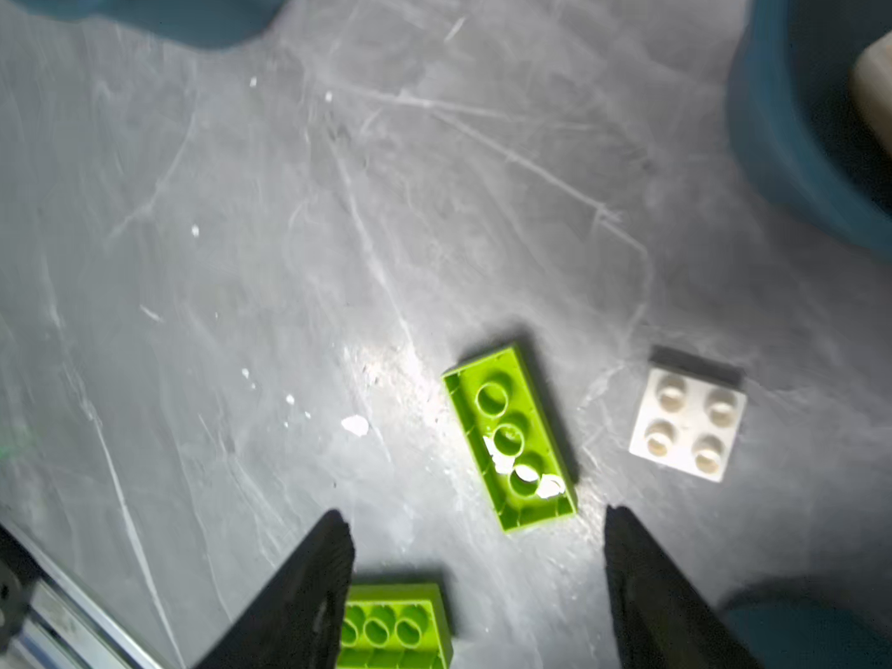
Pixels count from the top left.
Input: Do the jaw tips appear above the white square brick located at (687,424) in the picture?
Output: No.
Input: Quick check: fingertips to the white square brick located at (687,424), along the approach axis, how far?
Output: Looks like 51 mm.
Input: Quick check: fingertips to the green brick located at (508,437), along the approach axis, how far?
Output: Looks like 65 mm.
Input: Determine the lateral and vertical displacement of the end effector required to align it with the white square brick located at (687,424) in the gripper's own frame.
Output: Move 78 mm to the right and 21 mm down.
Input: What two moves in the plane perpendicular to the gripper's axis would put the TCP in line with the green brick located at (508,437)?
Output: To center the green brick located at (508,437) on the tool axis, the gripper moves 17 mm to the right and 40 mm down.
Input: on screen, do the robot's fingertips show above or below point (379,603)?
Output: The robot's fingertips appear above point (379,603) in the picture.
